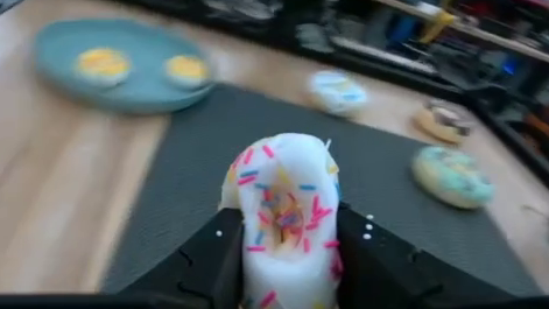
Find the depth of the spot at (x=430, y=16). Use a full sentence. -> Looking through the camera, the spot at (x=430, y=16) is about 215.0 cm away.
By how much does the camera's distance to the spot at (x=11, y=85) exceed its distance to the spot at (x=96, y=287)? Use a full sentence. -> Along the viewing axis, the spot at (x=11, y=85) lies beyond the spot at (x=96, y=287) by 10.9 cm.
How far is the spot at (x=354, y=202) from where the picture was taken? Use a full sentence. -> The photo places the spot at (x=354, y=202) at a depth of 35.4 cm.
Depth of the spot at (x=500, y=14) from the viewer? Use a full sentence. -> The distance between the lens and the spot at (x=500, y=14) is 369.7 cm.
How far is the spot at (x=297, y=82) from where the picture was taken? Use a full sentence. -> The estimated depth of the spot at (x=297, y=82) from the camera is 53.6 cm.
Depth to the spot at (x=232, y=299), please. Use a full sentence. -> In camera coordinates, the spot at (x=232, y=299) has a depth of 7.8 cm.
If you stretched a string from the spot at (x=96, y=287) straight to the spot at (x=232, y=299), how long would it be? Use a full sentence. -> The distance from the spot at (x=96, y=287) to the spot at (x=232, y=299) is 15.9 cm.
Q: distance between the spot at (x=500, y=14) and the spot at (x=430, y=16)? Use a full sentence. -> Measured in 3D, the distance from the spot at (x=500, y=14) to the spot at (x=430, y=16) is 207.7 cm.
